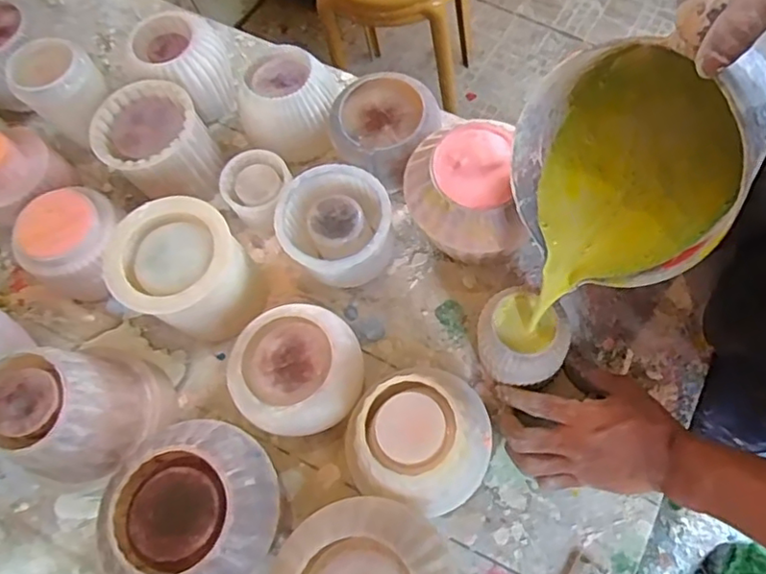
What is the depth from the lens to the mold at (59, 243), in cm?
56.3
